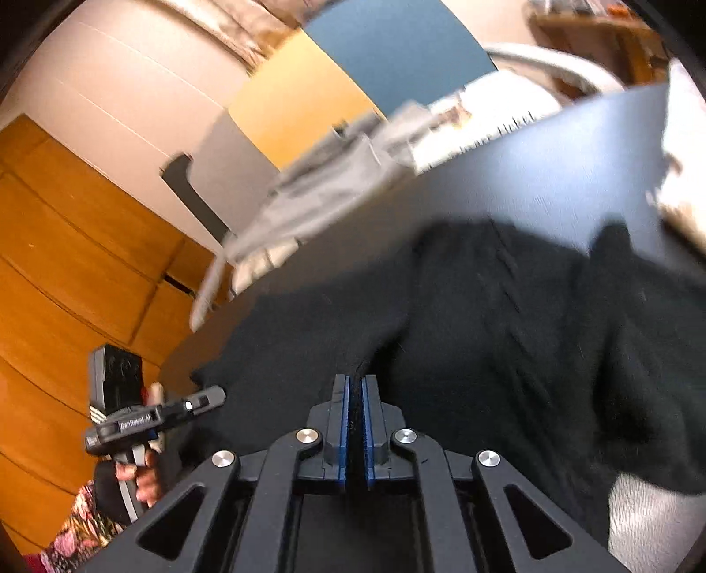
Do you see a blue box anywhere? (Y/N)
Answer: N
I'd like to know the distance between point (505, 244) and point (180, 336). [centimetres]
Answer: approx. 138.9 centimetres
Quick one: depth of the black garment seen at (507, 331)? [centimetres]
Answer None if you can't see it.
Answer: approx. 12.6 centimetres
